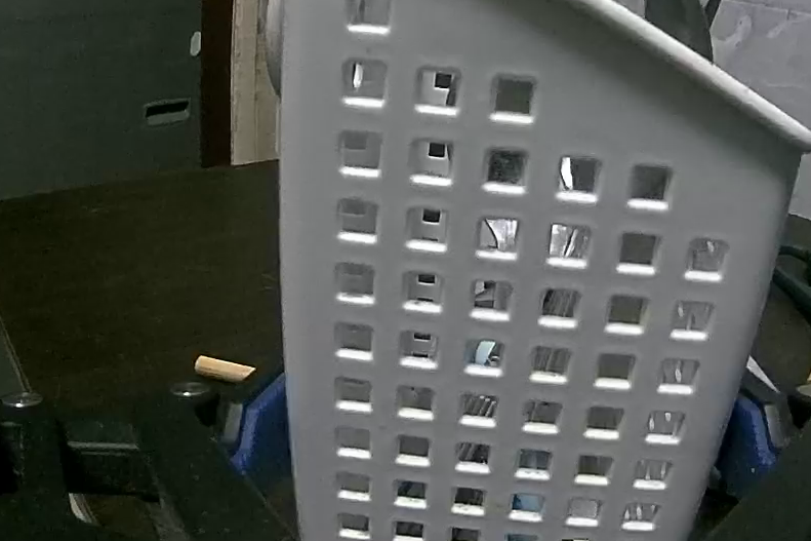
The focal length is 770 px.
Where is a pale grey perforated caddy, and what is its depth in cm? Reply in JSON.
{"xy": [533, 210], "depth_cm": 9.8}
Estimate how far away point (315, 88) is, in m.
0.095
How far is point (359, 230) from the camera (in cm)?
10.2
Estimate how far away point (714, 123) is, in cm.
9.3
